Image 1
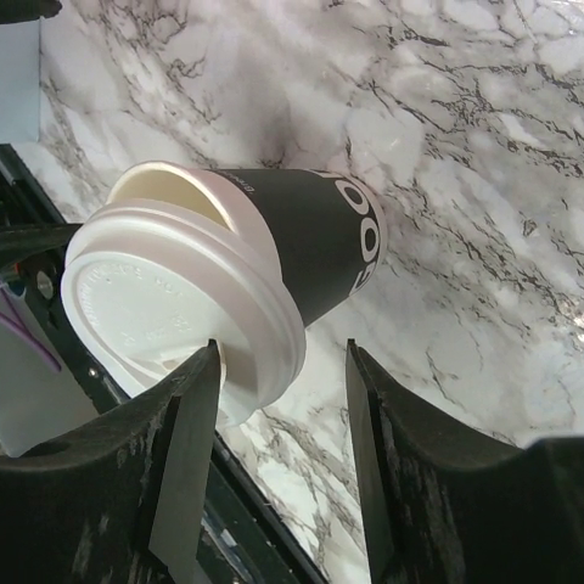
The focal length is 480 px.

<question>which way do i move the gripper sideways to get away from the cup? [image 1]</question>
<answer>right</answer>
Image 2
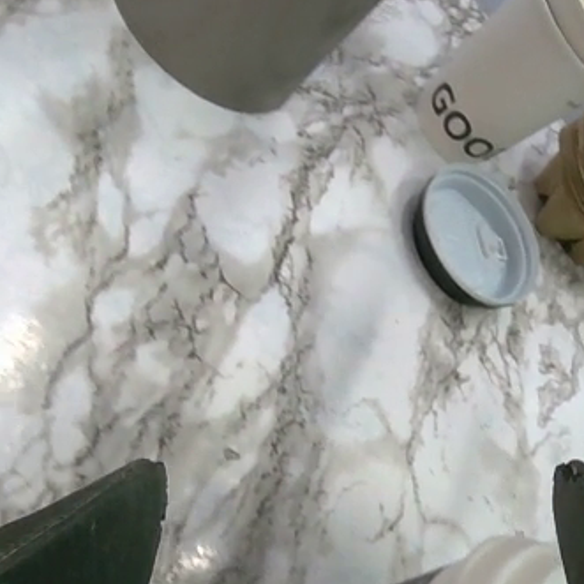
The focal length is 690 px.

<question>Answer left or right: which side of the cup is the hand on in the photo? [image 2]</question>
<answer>left</answer>
